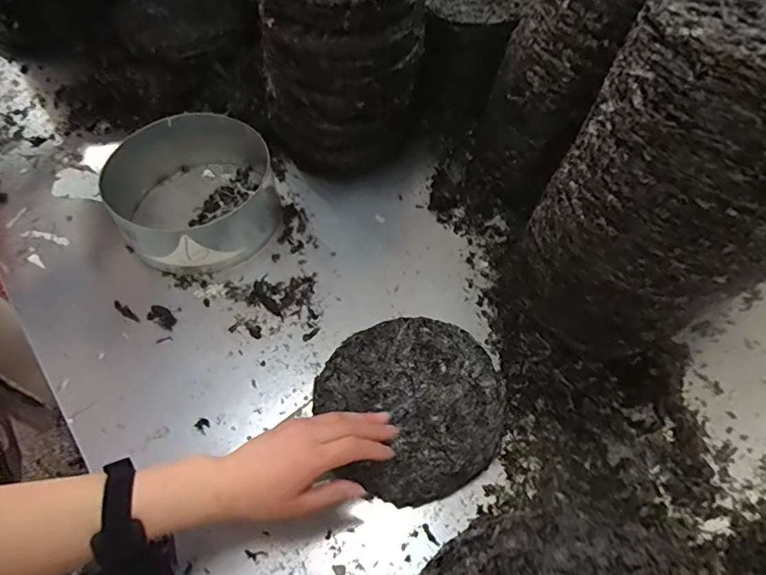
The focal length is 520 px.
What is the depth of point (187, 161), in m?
0.630
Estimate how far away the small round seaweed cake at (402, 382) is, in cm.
55.5
